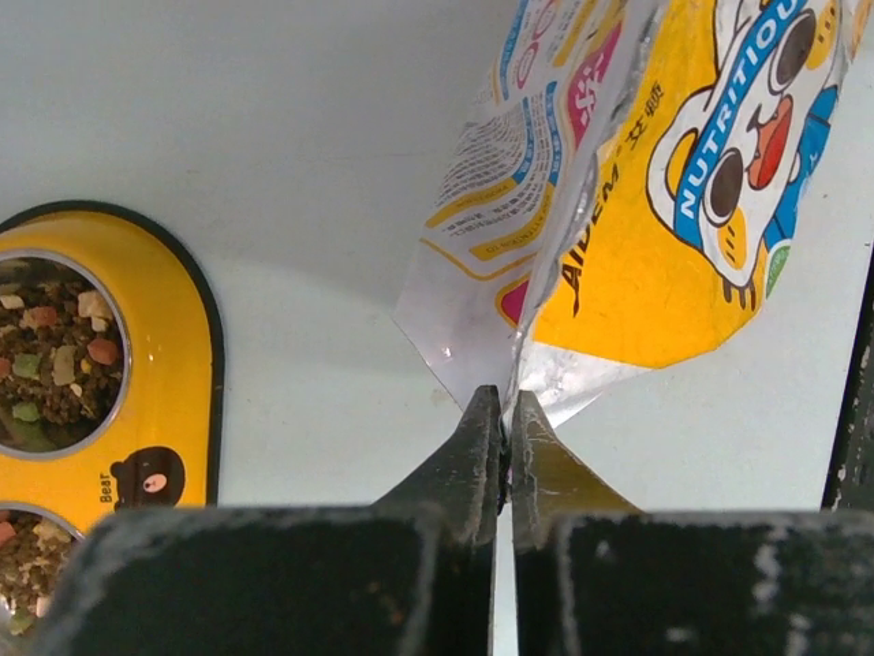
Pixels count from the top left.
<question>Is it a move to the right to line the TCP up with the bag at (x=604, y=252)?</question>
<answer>Yes</answer>
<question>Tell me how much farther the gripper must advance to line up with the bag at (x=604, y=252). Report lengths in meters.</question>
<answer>0.035</answer>
